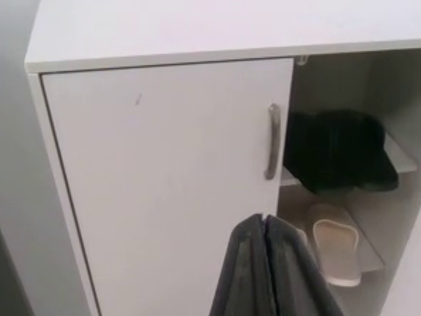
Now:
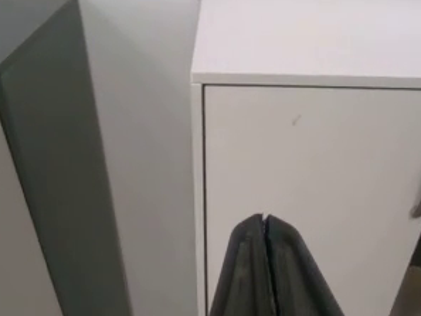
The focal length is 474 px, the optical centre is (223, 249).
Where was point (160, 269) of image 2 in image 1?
[57, 273]
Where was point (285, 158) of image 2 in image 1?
[137, 137]
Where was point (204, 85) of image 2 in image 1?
[41, 75]
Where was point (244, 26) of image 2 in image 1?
[82, 16]
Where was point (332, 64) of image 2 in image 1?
[163, 44]
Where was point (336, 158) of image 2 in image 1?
[185, 132]
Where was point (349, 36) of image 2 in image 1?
[183, 18]
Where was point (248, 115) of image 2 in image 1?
[91, 100]
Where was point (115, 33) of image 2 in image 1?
out of view
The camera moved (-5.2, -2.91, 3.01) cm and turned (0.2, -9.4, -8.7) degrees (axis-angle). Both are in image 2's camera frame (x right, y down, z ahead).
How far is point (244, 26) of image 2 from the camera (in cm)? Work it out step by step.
Match in image 1: (82, 16)
Lens distortion: small
With the camera's turn undone = (82, 16) rotated by (-0.2, 9.4, 8.7) degrees = (198, 12)
Parallax in x = 198 - 244 = -46 px
Pixels from centre = 198 - 223 = -25 px
Depth = (focal length · move right - pixels from centre · move ahead) / parallax = (474 · (-5.2) - (-25) · 3.01) / (-46) = (-2464.8 - (-75.25)) / (-46) = -2389.55 / (-46) = 51.9 cm
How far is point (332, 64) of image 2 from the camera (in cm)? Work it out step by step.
Match in image 1: (163, 44)
Lens distortion: small
With the camera's turn undone = (163, 44) rotated by (-0.2, 9.4, 8.7) degrees = (272, 46)
Parallax in x = 272 - 332 = -60 px
Pixels from centre = 272 - 223 = 49 px
Depth = (focal length · move right - pixels from centre · move ahead) / parallax = (474 · (-5.2) - 49 · 3.01) / (-60) = (-2464.8 - 147.49) / (-60) = -2612.29 / (-60) = 43.5 cm
